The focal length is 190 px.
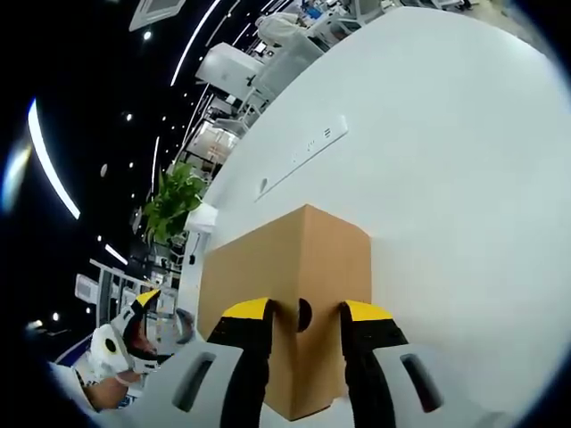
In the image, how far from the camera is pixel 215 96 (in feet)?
14.095

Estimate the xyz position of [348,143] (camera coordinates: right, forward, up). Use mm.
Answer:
(78, 268, 116)

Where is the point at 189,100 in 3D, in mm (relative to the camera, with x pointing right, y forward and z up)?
(-3195, 4039, 3461)

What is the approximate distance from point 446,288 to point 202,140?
205.78 inches

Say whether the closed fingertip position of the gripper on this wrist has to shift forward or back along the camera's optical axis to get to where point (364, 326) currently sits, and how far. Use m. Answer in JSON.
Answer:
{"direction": "back", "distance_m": 0.050}

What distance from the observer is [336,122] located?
311mm

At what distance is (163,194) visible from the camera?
0.584 metres

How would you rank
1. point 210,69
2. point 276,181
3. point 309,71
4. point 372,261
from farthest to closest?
1. point 210,69
2. point 309,71
3. point 276,181
4. point 372,261

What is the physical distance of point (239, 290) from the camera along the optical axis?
165mm

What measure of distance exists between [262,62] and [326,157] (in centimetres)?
574.5

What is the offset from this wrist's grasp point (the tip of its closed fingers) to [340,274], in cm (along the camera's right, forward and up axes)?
(2.0, 0.5, 1.4)

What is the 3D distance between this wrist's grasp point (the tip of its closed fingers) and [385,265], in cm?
8.3

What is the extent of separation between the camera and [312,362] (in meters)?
0.092

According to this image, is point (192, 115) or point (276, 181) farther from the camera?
point (192, 115)

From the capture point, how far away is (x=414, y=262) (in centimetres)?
14.3

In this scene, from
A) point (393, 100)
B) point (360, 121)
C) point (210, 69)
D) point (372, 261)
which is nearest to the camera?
point (372, 261)

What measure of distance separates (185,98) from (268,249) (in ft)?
19.915

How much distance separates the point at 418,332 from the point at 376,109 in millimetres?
296

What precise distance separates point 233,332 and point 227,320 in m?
0.011

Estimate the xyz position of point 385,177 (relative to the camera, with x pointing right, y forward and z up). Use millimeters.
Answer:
(101, 197, 46)

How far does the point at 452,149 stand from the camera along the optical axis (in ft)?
0.441

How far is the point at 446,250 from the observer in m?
0.122

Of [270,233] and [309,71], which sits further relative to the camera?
[309,71]

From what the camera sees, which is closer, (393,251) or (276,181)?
(393,251)

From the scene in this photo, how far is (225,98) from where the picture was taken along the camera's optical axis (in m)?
4.279

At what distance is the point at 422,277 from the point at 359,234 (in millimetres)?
75

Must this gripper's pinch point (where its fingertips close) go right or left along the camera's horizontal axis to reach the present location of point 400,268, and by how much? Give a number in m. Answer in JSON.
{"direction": "right", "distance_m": 0.083}
